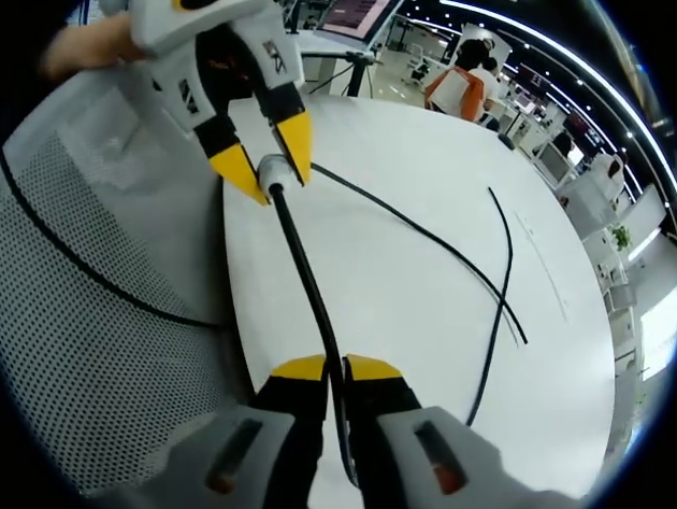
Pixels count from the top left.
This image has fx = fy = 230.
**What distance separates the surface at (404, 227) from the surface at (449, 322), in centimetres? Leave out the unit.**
13.3

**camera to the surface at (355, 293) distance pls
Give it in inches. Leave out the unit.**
8.9

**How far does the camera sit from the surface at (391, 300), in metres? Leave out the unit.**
0.230

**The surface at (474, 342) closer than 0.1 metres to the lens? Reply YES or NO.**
NO

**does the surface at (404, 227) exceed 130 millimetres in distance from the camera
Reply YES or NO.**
YES

